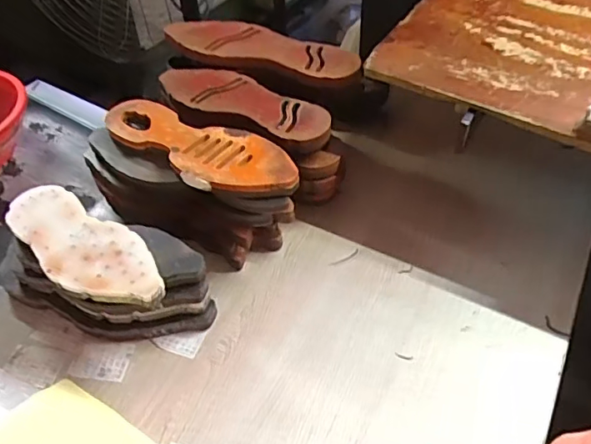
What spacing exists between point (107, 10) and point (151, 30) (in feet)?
0.50

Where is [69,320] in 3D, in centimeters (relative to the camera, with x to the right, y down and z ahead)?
(-28.8, 12.6, 70.2)

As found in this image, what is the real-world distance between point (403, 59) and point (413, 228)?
0.24 meters

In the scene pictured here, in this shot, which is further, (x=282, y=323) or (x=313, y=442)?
(x=282, y=323)

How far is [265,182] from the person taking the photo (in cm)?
65.5

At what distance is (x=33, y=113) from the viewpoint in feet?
5.20

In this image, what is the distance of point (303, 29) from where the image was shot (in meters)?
2.77

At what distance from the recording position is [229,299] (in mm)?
717

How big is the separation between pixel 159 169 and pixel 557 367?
1.761ft

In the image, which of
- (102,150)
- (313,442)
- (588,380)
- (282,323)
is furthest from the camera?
(588,380)

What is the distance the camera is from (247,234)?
69.9 cm

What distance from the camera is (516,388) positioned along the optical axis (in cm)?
61.4

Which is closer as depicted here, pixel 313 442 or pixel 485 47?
pixel 313 442

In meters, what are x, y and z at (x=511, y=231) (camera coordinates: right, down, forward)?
(0.306, 0.014, 0.781)

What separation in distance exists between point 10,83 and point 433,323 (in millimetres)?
1297

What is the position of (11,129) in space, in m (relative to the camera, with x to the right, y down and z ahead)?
(-0.725, -0.235, 1.404)

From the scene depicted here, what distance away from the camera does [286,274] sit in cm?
74.3

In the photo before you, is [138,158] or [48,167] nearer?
[138,158]

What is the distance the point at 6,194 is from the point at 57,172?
0.13m

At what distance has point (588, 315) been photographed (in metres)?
1.16

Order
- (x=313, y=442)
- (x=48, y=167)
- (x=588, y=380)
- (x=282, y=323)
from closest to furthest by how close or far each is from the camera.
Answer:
(x=313, y=442) → (x=282, y=323) → (x=588, y=380) → (x=48, y=167)

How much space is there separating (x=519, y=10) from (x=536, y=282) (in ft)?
1.25

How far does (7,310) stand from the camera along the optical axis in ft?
2.39
